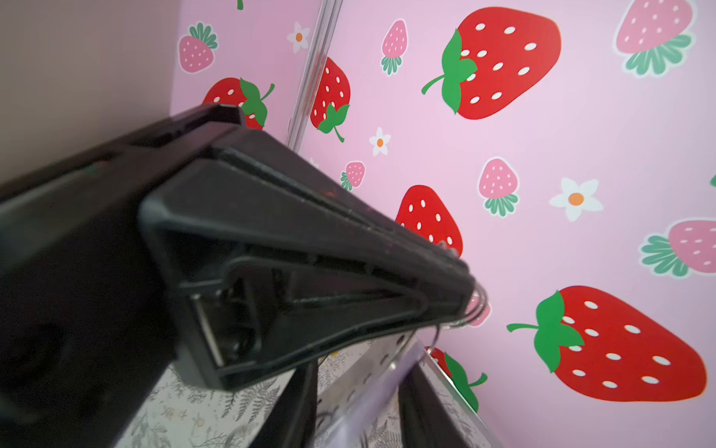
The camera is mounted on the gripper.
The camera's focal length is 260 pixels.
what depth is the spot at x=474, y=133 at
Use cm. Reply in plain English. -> The distance between the lens and the spot at x=474, y=133 is 49.1 centimeters.
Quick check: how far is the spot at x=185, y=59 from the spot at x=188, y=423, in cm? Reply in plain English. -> The straight-line distance between the spot at x=185, y=59 and the spot at x=188, y=423 is 61.6 centimeters.
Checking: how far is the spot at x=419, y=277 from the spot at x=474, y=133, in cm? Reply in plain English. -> A string stretched from the spot at x=419, y=277 to the spot at x=474, y=133 would measure 49.8 centimeters.
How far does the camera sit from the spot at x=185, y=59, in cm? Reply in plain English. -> Looking through the camera, the spot at x=185, y=59 is about 54.3 centimeters away.
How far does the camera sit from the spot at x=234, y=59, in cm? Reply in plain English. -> The spot at x=234, y=59 lies at roughly 60.1 centimeters from the camera.
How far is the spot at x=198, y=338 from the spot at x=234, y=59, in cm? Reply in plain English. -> The 3D distance between the spot at x=198, y=338 and the spot at x=234, y=59 comes to 69.9 centimeters.
